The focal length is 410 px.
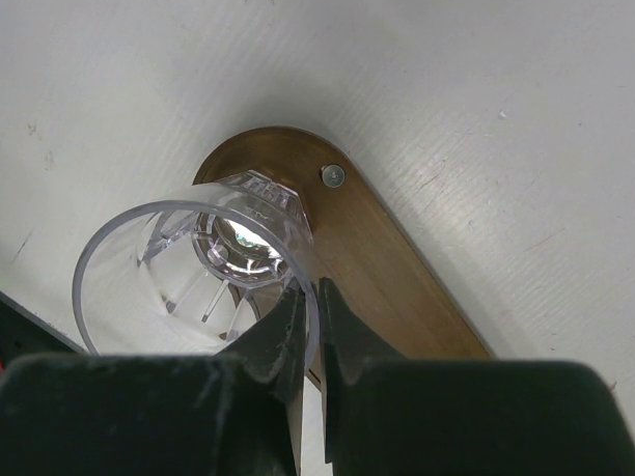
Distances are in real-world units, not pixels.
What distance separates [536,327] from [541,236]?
0.203ft

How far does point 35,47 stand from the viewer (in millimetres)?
224

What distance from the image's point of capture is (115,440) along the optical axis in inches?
1.19

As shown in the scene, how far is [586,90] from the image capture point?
0.205 meters

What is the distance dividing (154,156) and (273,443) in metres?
0.219

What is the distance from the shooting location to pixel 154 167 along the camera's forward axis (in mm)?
242

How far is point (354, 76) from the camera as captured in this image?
214 mm

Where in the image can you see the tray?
[398,278]

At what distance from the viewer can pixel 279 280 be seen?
20.3 centimetres

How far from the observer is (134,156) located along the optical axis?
0.791 feet

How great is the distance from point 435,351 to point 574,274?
9.6 cm

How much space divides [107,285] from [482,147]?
197 mm

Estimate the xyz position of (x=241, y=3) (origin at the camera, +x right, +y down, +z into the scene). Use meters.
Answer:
(-0.039, -0.121, 0.207)

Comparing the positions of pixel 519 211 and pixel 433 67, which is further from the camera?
pixel 519 211

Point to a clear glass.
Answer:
[243,235]

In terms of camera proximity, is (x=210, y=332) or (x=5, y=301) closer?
(x=210, y=332)

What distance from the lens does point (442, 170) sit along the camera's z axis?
22.7 centimetres

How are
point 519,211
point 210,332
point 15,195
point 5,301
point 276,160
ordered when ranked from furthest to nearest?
point 5,301
point 15,195
point 519,211
point 276,160
point 210,332

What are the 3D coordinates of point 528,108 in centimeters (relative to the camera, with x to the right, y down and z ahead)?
(11.1, -6.8, 21.1)
